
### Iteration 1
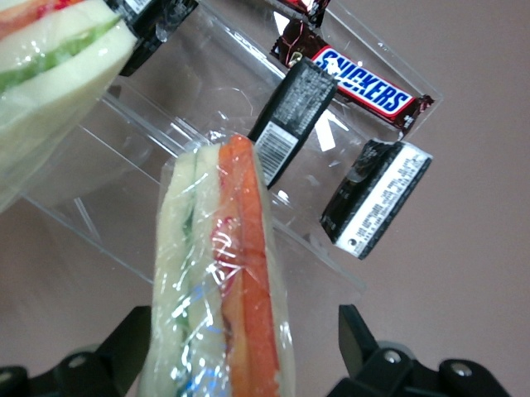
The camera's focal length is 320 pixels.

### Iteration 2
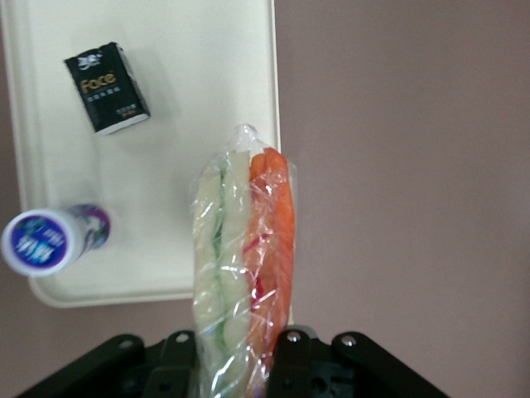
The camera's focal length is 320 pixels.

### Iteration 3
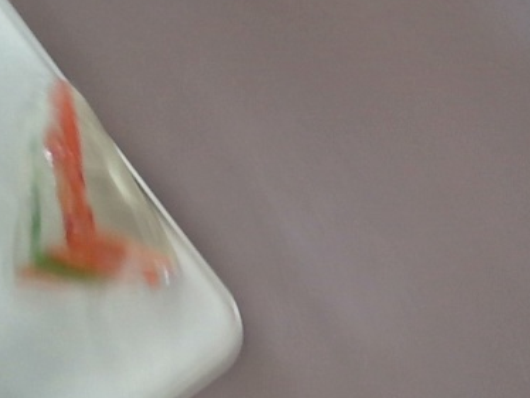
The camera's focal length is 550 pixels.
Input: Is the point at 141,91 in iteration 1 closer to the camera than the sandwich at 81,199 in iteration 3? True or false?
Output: true
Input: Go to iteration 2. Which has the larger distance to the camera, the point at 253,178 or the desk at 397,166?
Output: the desk at 397,166
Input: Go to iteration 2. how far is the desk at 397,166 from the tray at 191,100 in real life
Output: 0.244 meters
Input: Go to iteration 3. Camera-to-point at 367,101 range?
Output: 0.417 meters
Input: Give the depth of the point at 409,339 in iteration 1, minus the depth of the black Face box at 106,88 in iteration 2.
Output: 0.071 meters
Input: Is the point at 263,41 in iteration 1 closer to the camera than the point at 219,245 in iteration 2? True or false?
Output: false
